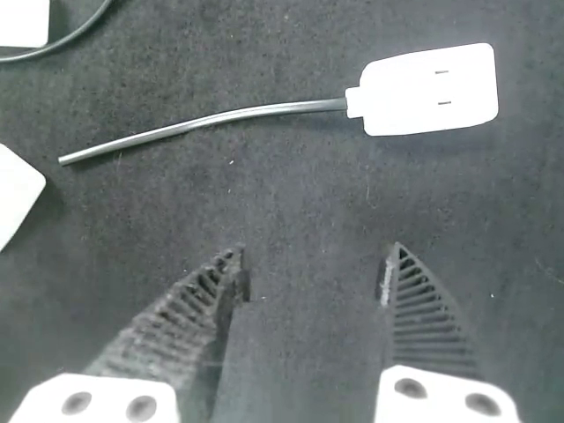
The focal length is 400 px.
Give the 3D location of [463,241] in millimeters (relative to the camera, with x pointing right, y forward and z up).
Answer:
(81, 174, -15)

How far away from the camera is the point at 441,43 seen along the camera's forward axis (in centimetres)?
17.2

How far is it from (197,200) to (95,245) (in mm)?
51

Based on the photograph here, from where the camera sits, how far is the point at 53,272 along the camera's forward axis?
0.607 feet

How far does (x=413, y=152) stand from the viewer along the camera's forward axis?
0.174 meters

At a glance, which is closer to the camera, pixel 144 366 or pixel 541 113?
pixel 144 366

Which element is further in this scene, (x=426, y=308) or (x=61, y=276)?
(x=61, y=276)

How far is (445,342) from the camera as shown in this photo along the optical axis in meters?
0.088

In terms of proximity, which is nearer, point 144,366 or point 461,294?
point 144,366

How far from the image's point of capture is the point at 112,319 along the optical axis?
0.184 metres

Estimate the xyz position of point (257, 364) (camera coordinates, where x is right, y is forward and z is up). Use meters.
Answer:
(-0.009, 0.181, -0.072)

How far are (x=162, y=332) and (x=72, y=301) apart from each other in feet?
0.390

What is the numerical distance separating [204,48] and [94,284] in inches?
4.63

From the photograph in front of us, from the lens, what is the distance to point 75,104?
181 millimetres

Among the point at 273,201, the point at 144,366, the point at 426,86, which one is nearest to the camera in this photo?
the point at 144,366

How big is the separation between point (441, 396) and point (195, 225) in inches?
5.08

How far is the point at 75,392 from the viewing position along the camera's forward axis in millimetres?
74

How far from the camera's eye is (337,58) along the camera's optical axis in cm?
17.4

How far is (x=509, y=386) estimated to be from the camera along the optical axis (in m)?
0.175

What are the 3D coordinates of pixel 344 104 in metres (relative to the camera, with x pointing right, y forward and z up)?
(0.029, 0.173, 0.044)

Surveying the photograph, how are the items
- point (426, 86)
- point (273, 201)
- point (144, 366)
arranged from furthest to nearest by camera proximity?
point (273, 201) → point (426, 86) → point (144, 366)

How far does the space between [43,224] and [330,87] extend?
0.471 feet

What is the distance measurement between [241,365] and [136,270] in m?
0.065
